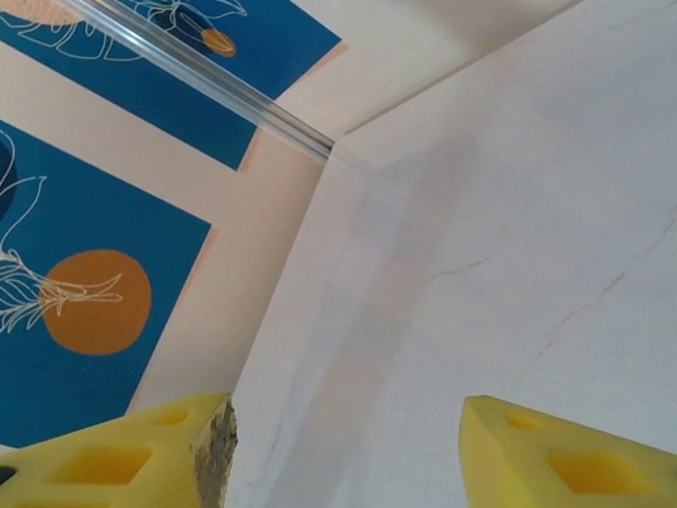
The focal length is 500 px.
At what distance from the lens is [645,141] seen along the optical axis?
350 millimetres

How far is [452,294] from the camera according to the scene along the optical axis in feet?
1.492

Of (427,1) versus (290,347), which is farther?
(290,347)

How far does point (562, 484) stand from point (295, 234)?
0.884m

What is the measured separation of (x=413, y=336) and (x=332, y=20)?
0.440 m

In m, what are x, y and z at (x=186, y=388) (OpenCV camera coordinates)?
(-0.247, 0.218, 0.814)

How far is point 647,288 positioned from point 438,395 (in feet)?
0.596

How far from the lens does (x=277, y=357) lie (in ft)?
2.339

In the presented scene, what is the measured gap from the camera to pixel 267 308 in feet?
2.938

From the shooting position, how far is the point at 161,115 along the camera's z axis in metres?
0.837

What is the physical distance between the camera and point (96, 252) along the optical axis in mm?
770

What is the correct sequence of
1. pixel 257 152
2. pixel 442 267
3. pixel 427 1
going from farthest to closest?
pixel 257 152, pixel 427 1, pixel 442 267

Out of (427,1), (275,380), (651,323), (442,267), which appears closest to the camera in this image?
(651,323)

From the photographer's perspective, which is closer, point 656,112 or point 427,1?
point 656,112

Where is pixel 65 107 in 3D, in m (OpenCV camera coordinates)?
(-0.427, -0.229, 0.766)

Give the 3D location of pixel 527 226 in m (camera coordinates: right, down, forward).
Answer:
(0.157, -0.023, 0.414)

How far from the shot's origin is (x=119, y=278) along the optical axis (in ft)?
2.564

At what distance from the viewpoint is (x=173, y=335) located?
32.02 inches

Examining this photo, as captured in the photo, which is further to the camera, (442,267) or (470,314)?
(442,267)

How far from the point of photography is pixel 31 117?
0.743 m

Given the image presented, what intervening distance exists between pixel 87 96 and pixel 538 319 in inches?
29.59

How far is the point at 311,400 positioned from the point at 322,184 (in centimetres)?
42.2

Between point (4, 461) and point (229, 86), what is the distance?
34.83 inches
